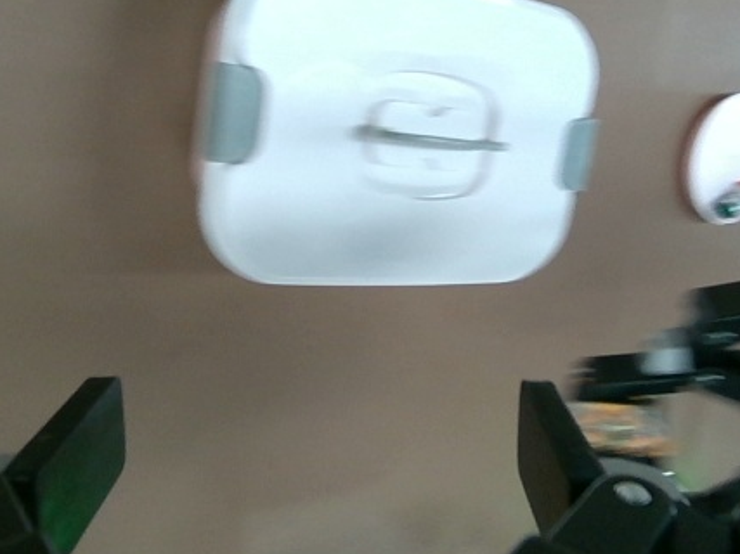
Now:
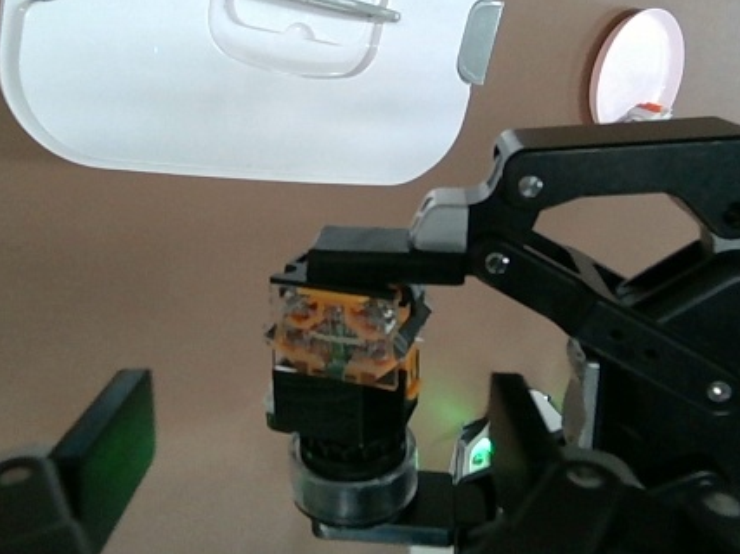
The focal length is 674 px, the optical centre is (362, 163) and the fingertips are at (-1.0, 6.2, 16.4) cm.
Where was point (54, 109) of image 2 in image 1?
[245, 245]
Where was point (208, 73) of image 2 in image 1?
[356, 205]
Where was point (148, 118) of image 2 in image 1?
[311, 245]
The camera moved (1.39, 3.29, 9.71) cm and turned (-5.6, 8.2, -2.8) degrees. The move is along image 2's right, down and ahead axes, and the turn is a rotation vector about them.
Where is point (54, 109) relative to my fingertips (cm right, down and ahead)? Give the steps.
Same point in image 1: (245, 245)
Lens distortion: small
With the camera's turn undone = (245, 245) rotated by (5.6, -8.2, 2.8) degrees = (141, 172)
Disparity in x = 141 - 54 = 87 px
Pixels from centre = 141 - 362 = -221 px
Depth = (focal length × move right - pixels from centre × move ahead) / disparity = (674 × 1.39 - (-221) × 9.71) / 87 = (936.86 - (-2145.91)) / 87 = 3082.77 / 87 = 35.4 cm
Right of the camera = (x - centre x) × depth / focal length = (54 - 362) × 35.4 / 674 = -16.2 cm
Down from the camera = (y - centre y) × depth / focal length = (109 - 163) × 35.4 / 674 = -2.8 cm
From the fingertips = (right, down, depth) - fingertips = (-16.2, -2.8, 35.4) - (-1.0, 6.2, 16.4) = (-15.2, -9.0, 19.0) cm
Between the fingers? no
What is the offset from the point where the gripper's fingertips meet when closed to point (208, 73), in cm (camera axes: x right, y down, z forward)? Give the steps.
Same point in image 1: (356, 205)
Lens distortion: small
With the camera's turn undone = (356, 205) rotated by (5.6, -8.2, 2.8) degrees = (258, 136)
Disparity in y = 136 - 73 = 63 px
Pixels from centre = 136 - 163 = -27 px
Depth = (focal length × move down - pixels from centre × move ahead) / disparity = (674 × 3.29 - (-27) × 9.71) / 63 = (2217.46 - (-262.17)) / 63 = 2479.63 / 63 = 39.4 cm
Right of the camera = (x - centre x) × depth / focal length = (208 - 362) × 39.4 / 674 = -9.0 cm
Down from the camera = (y - centre y) × depth / focal length = (73 - 163) × 39.4 / 674 = -5.3 cm
From the fingertips = (right, down, depth) - fingertips = (-9.0, -5.3, 39.4) - (-1.0, 6.2, 16.4) = (-8.0, -11.5, 23.0) cm
Between the fingers? no
